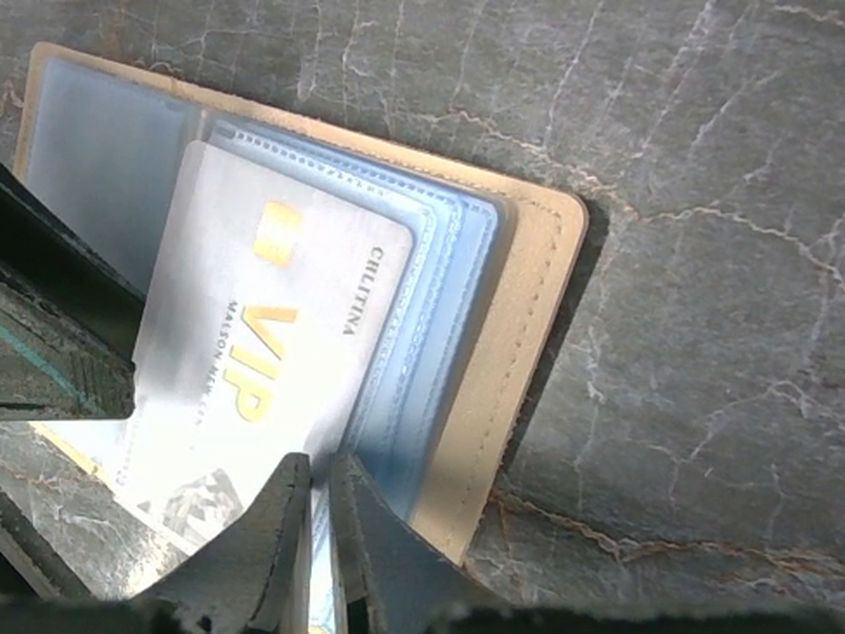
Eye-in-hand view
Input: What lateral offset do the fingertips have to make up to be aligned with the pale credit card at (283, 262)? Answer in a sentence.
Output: The sideways correction needed to align the end effector with the pale credit card is 0.3 in to the left.
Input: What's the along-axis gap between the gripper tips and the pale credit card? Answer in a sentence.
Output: Along where the gripper points, the separation between its tips and the pale credit card is 1.3 in.
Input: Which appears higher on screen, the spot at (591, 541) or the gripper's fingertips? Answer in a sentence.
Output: In the picture, the gripper's fingertips appear higher than the spot at (591, 541).
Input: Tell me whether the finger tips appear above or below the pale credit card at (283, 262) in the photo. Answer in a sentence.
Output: In the photo, the finger tips are below the pale credit card at (283, 262).
